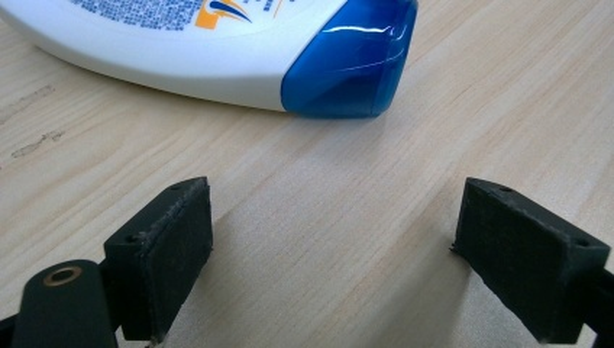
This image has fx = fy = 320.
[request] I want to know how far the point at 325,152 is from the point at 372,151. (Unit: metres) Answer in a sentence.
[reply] From the point at 325,152 to the point at 372,151 it is 0.018 m.
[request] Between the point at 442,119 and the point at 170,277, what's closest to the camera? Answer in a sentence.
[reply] The nearer to the camera, of the point at 442,119 and the point at 170,277, is the point at 170,277.
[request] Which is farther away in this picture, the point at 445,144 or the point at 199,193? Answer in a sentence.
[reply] Of the two, the point at 445,144 and the point at 199,193, the farther is the point at 445,144.
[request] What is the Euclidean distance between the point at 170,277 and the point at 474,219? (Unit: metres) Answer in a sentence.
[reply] Taking depth into account, the point at 170,277 and the point at 474,219 are 0.076 m apart.
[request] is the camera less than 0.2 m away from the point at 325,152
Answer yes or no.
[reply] yes
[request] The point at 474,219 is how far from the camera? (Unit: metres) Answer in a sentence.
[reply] The camera depth at the point at 474,219 is 0.084 m.
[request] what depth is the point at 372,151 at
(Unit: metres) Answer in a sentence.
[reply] The depth of the point at 372,151 is 0.121 m.
